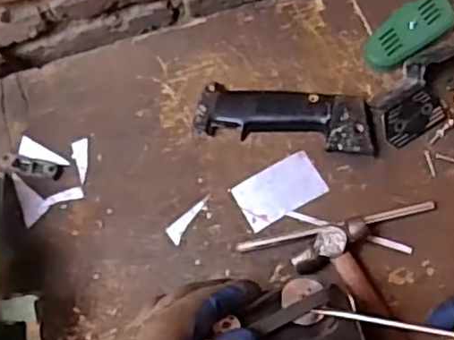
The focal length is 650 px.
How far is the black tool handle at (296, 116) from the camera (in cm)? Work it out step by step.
Opposite edges: (196, 111), (372, 127)
Actual size ≈ 17.5 cm
Size in pixels = √((372 - 196)² + (127 - 111)²) = 177 px
Depth = focal length × actual size / size in pixels = 650 × 17.5 / 177 = 64.3 cm
